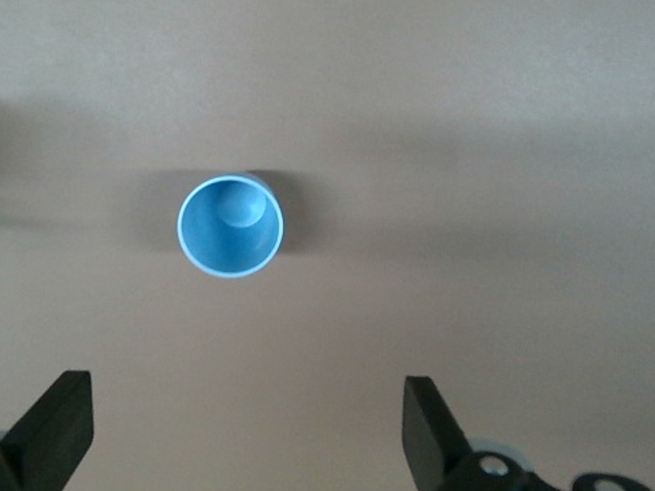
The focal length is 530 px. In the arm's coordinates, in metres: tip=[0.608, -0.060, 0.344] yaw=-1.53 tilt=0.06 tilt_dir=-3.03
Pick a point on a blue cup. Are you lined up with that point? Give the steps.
Blue cup: pixel (230, 219)
Going straight down, the gripper lands at: (269, 224)
Error right in the image: about -0.037 m
Error up in the image: about 0.000 m
Image right, in the arm's axes = (cos(yaw), sin(yaw)) = (cos(-1.53), sin(-1.53)) = (0.041, -0.999)
Image up, in the arm's axes = (-sin(yaw), cos(yaw)) = (0.999, 0.041)
Move = error right * image right + error up * image up = -0.037 * (0.041, -0.999) + 0.000 * (0.999, 0.041) = (-0.002, 0.037) m
New position = tip + move = (0.608, -0.060) + (-0.002, 0.037) = (0.606, -0.023) m
Length of the move = sqrt((-0.002)^2 + 0.037^2) = 0.037 m
Lined up (within 0.02 m)? 0.037 >= 0.02, so no
